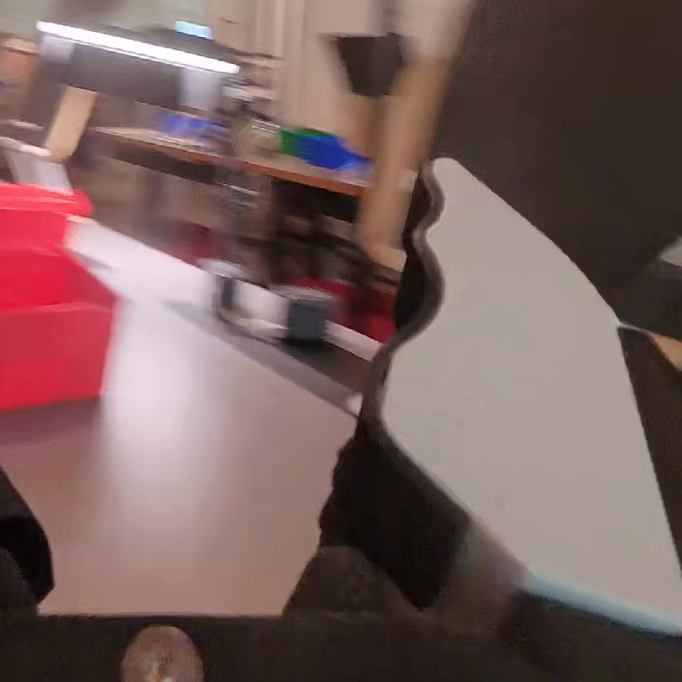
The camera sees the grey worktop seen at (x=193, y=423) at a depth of sixty-eight centimetres.
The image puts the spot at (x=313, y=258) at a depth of two hundred ninety-nine centimetres.
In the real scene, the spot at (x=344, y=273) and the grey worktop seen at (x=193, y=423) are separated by two hundred ninety-two centimetres, point to point.
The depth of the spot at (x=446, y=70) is seventy-three centimetres.
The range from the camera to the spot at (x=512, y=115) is sixty-eight centimetres.
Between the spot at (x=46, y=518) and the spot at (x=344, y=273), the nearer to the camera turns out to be the spot at (x=46, y=518).
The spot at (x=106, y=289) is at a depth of sixty-nine centimetres.
